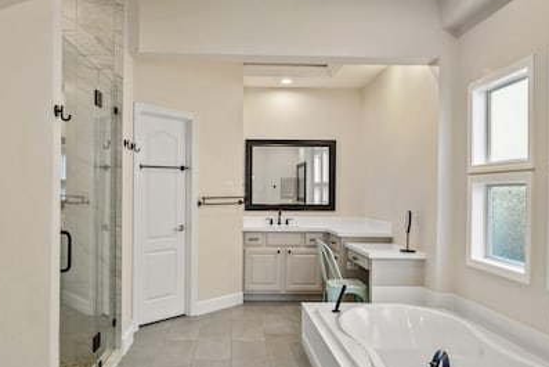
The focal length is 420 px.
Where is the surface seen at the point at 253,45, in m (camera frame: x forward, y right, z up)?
(3.21, -0.17, 1.07)

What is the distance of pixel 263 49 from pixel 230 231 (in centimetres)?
204

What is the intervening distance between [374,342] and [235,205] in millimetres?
2074

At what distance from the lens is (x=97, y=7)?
2.99 meters

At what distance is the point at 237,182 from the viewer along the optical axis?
4.52 meters

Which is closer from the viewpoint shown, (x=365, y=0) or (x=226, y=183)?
(x=365, y=0)

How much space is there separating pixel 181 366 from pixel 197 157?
2004 mm

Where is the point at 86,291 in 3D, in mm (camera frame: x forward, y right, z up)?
(2736, -1285, -734)

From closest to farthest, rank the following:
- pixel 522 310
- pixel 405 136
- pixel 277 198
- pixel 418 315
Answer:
pixel 522 310
pixel 418 315
pixel 405 136
pixel 277 198

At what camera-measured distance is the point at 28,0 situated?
1.76 m

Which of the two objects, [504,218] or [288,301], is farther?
[288,301]

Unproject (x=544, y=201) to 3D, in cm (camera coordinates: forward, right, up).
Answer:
(241, 148, -10)

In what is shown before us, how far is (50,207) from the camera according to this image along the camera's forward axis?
182 cm

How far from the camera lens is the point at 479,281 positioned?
308cm

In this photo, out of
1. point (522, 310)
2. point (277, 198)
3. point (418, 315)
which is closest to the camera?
point (522, 310)

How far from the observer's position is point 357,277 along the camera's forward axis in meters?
4.55

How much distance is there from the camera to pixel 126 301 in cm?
328

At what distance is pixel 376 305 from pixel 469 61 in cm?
194

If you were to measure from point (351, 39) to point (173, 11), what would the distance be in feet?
4.58

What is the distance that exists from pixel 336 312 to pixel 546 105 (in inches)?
72.8

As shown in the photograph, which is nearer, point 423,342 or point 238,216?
point 423,342

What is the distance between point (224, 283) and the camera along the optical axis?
445 cm

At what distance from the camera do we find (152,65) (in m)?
3.75
